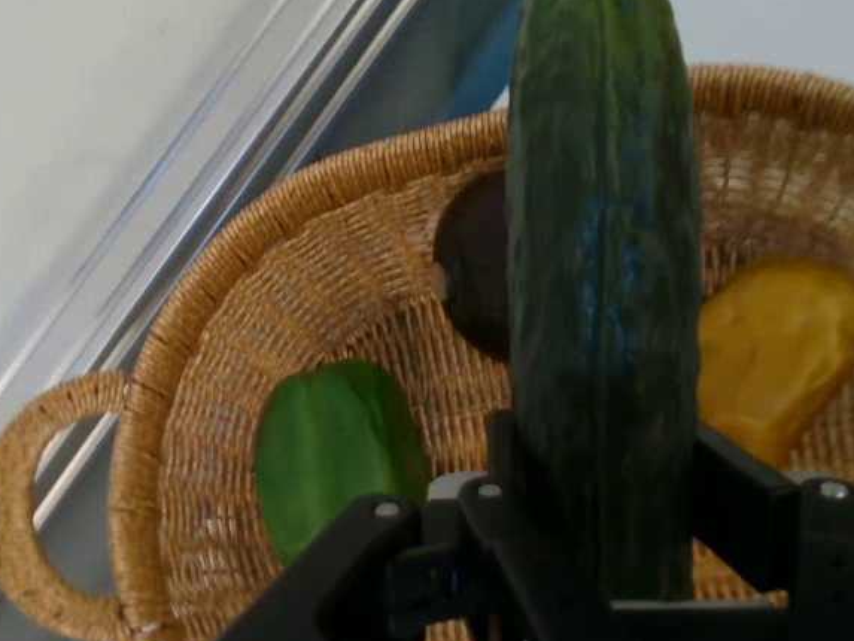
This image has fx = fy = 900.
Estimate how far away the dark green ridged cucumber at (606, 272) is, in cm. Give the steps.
True size ~ 3.2 cm
Endpoints: (508, 274), (699, 271)
Size in the image = sqrt((699 - 508)**2 + (274 - 271)**2) = 191 px
Depth = focal length * true size / size in the image = 900 * 3.2 / 191 = 15.1 cm
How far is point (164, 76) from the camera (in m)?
0.564
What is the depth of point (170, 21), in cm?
56.0
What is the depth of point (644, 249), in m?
0.144
